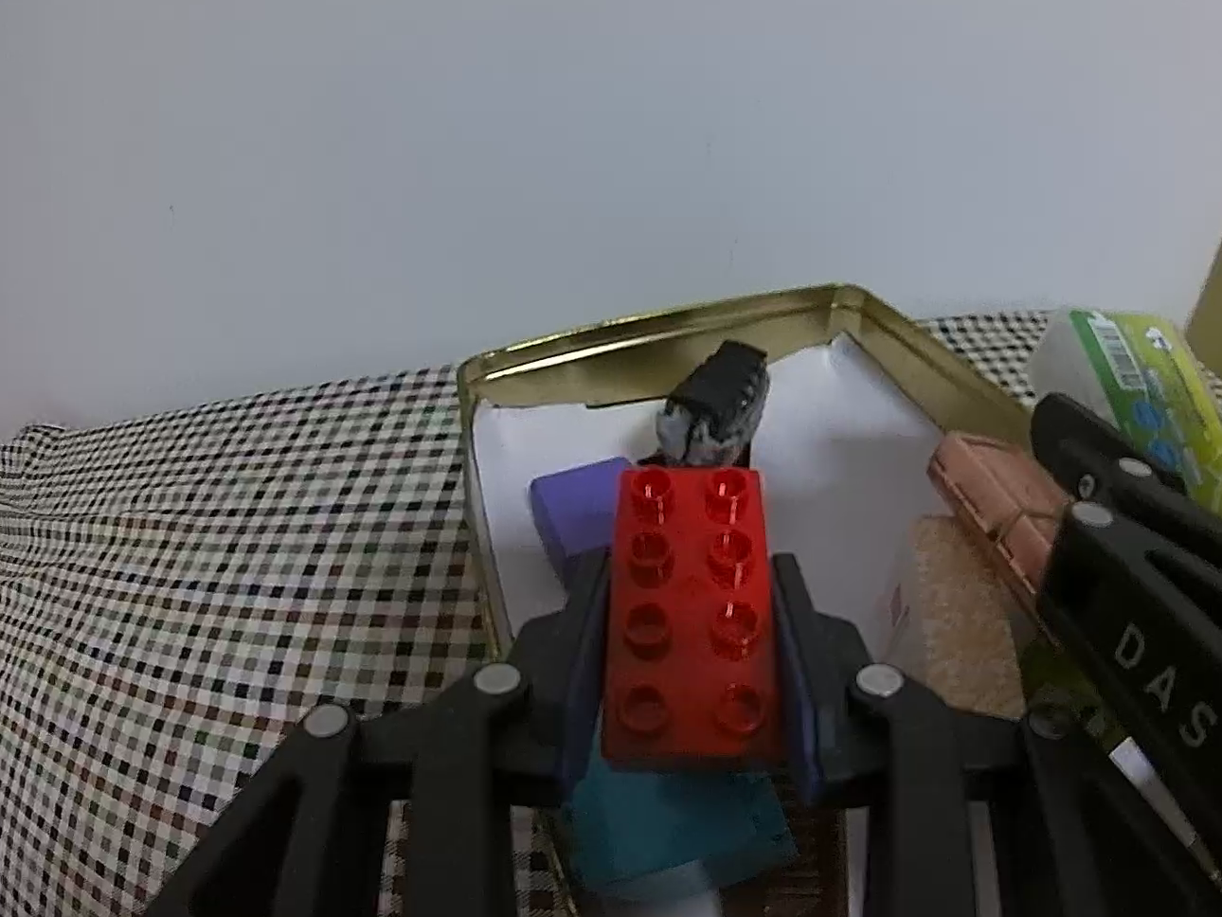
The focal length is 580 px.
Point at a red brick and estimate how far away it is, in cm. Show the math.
Location: (691, 621)
Opposite edges: (607, 616), (772, 617)
Span in the image = sqrt((772 - 607)^2 + (617 - 616)^2) = 165 px
Actual span ≈ 2.9 cm
Depth = focal length * actual span / span in the image = 580 * 2.9 / 165 = 10.2 cm
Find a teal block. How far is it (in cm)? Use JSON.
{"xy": [668, 830], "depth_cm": 9.1}
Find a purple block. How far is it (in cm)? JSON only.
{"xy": [573, 508], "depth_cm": 19.0}
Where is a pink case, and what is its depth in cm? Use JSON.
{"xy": [995, 503], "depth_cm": 14.4}
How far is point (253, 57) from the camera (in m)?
0.189
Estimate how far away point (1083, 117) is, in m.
0.276
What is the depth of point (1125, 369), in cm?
11.7
